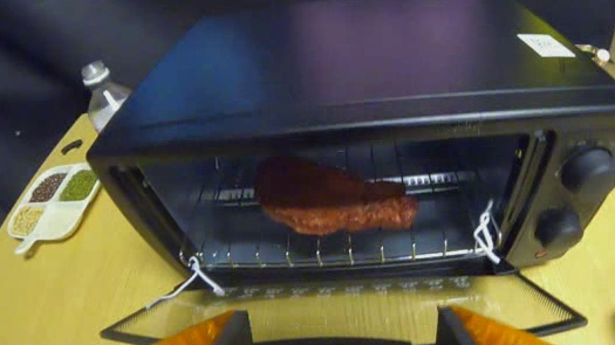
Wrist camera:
In terms of distance to the camera, which is greater: the black toaster oven at <385, 77> or the bottle at <104, 95>?
(a) the black toaster oven
(b) the bottle
Answer: b
Say the depth of pixel <423, 310>.
(a) 10.7 in
(b) 5.0 in
(c) 23.1 in
(d) 2.3 in
Answer: a
Given 24 in, is pixel <552, 297> nearer the camera than that?
(a) No
(b) Yes
Answer: b
Check whether the distance from the camera to pixel <158, 177> exceeds 5 in.
(a) No
(b) Yes
Answer: b
